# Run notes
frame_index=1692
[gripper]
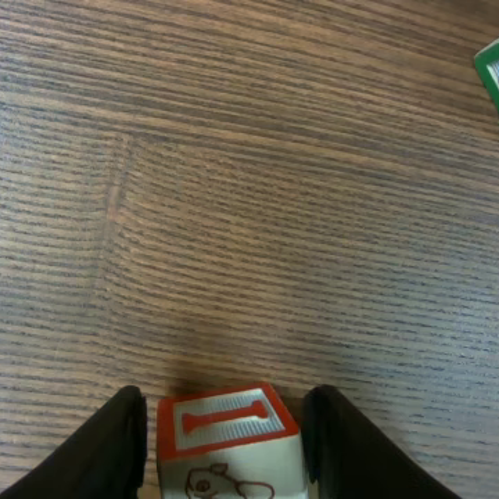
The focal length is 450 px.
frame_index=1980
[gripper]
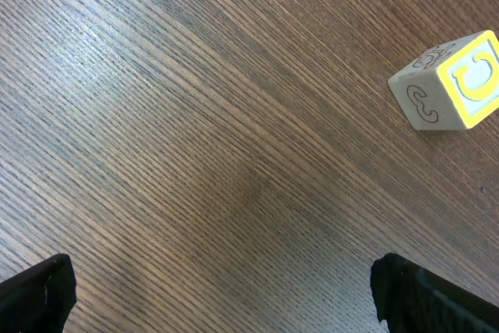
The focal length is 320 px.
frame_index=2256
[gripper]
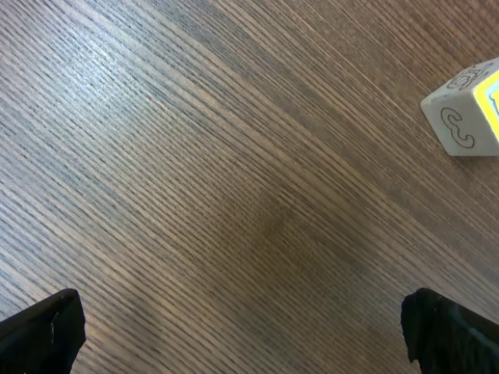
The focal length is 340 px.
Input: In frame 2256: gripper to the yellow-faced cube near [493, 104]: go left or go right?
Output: right
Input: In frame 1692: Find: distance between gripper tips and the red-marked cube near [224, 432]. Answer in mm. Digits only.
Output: 5
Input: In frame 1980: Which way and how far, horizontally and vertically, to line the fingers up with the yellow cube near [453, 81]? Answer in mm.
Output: 90 to the right, 45 up
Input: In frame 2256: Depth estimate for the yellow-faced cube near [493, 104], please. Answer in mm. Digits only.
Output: 125
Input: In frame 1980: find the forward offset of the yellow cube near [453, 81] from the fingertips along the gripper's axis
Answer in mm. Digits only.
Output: 55
